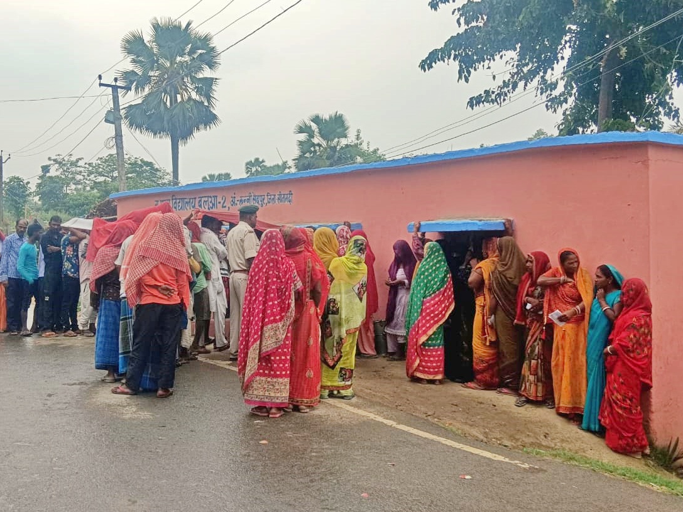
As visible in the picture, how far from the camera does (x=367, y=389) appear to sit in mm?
6419

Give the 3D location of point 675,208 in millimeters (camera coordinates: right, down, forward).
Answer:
(3098, -444, 5921)

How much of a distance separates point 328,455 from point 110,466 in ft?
4.71

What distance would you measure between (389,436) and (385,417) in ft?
1.78

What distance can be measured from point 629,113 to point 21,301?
1339 centimetres

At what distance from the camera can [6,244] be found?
9801 millimetres

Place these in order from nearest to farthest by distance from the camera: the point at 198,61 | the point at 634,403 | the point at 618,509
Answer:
the point at 618,509 → the point at 634,403 → the point at 198,61

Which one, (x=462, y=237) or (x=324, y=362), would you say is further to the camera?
(x=462, y=237)

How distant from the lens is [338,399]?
5909 mm

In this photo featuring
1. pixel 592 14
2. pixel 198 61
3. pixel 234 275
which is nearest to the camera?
pixel 234 275

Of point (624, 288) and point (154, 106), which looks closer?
point (624, 288)

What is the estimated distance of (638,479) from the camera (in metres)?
4.54

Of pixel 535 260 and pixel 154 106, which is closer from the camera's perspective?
pixel 535 260

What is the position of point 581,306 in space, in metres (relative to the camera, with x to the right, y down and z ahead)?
(2.18, 0.46, 5.75)

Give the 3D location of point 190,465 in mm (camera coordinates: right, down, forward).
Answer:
(-978, 1357, 4024)

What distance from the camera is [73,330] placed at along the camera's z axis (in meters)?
9.65

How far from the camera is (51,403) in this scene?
5478mm

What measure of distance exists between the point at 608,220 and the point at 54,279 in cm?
774

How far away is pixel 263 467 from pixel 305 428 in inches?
36.6

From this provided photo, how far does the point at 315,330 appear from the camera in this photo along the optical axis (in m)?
5.44

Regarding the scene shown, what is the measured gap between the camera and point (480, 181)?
284 inches

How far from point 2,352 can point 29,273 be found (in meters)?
1.92

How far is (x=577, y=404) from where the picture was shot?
5.78 metres
